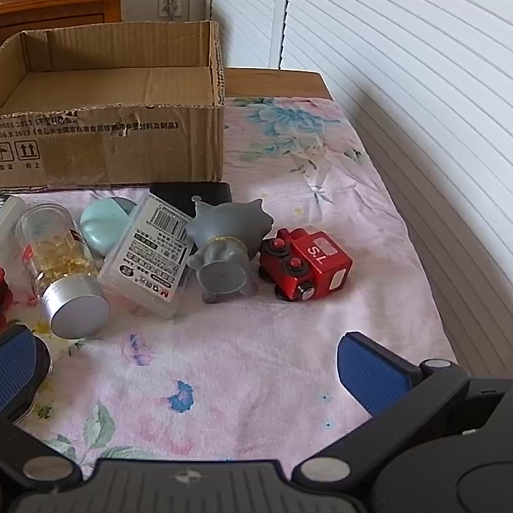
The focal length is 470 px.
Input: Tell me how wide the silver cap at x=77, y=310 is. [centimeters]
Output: Approx. 3.7 cm.
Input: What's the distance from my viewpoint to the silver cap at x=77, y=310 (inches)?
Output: Approx. 10.7 in.
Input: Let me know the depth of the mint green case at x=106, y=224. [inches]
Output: Approx. 13.4 in.
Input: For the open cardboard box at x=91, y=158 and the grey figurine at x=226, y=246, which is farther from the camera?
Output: The open cardboard box.
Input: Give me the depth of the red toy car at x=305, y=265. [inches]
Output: Approx. 12.0 in.
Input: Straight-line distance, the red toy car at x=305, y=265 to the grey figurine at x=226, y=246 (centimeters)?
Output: Approx. 5.7 cm.
